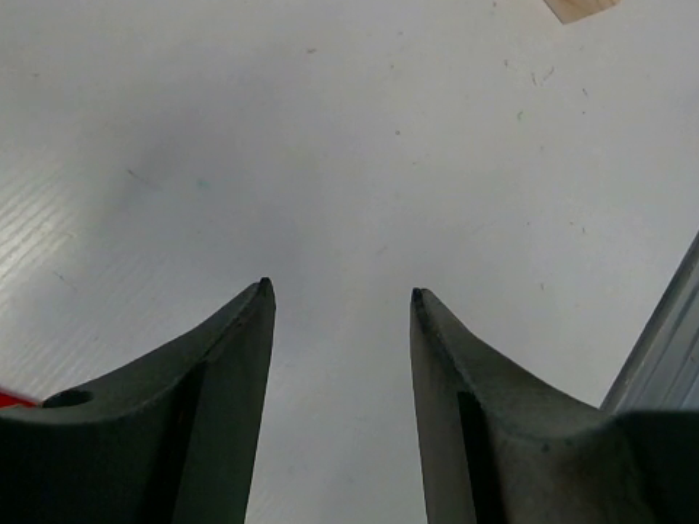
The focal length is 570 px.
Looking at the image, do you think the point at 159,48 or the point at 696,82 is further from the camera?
the point at 696,82

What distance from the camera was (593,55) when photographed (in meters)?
0.433

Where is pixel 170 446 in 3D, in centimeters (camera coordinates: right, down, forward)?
(-2.3, 2.4, 7.4)

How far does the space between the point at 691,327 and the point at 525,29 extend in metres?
0.305

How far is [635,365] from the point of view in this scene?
18.78 inches

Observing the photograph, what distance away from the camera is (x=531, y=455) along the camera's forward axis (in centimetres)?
4.7

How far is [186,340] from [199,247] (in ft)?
0.739

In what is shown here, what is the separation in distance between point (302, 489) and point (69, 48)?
0.286 meters

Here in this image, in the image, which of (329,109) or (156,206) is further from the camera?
(329,109)

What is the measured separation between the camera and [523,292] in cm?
42.1

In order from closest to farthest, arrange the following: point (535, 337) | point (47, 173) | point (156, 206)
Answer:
point (47, 173) < point (156, 206) < point (535, 337)

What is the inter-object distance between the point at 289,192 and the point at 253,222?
0.094 ft

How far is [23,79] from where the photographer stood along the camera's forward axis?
280mm

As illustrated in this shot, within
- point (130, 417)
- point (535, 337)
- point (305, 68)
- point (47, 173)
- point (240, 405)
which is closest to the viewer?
point (130, 417)

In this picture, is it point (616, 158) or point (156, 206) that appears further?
point (616, 158)

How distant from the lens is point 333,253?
0.356 metres

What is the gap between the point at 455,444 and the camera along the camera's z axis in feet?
0.260

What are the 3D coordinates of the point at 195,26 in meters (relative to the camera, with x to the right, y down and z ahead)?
(-0.085, -0.131, 0.310)

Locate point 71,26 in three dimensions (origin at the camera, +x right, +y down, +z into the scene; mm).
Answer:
(-142, -120, 286)

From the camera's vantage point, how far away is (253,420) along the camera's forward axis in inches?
4.98

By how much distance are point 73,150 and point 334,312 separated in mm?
174

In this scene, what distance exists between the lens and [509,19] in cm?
39.7

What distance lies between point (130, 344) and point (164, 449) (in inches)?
10.19
